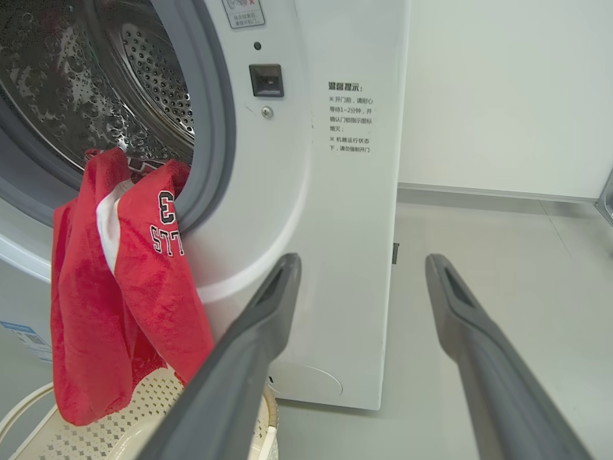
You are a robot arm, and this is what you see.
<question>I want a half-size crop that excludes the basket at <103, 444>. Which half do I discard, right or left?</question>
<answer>Left.</answer>
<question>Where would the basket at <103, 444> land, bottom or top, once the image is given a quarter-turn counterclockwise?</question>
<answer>Bottom.</answer>
